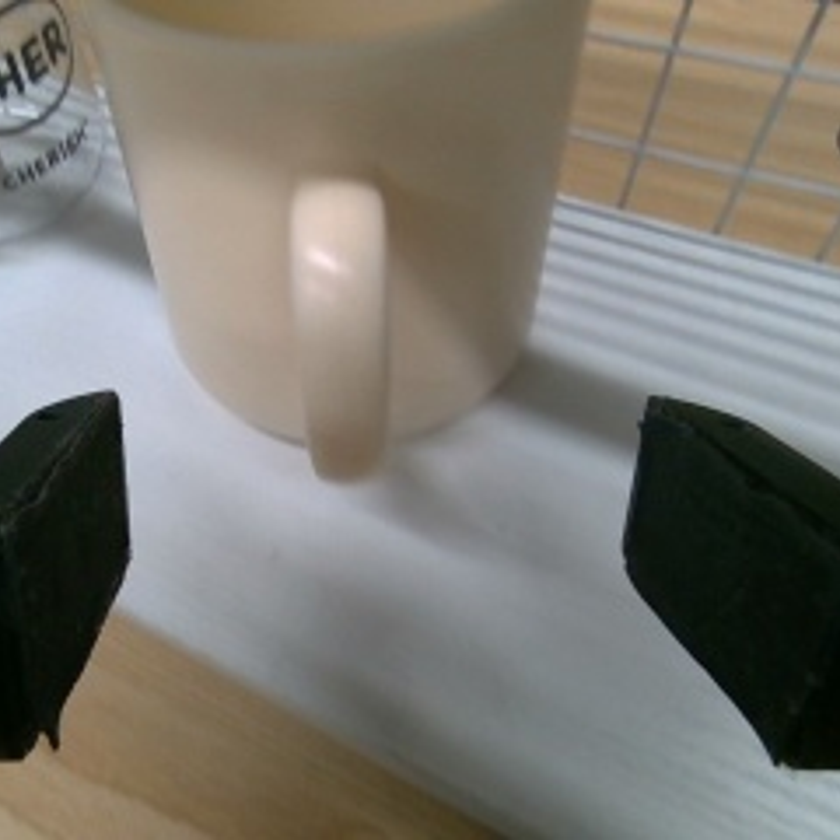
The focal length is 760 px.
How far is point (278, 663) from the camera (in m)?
0.141
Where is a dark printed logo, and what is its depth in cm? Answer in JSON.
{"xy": [1, 78], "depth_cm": 17.4}
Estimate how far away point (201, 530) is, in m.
0.158
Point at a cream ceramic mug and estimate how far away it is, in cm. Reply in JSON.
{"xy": [344, 127], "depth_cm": 10.3}
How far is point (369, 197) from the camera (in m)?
0.097
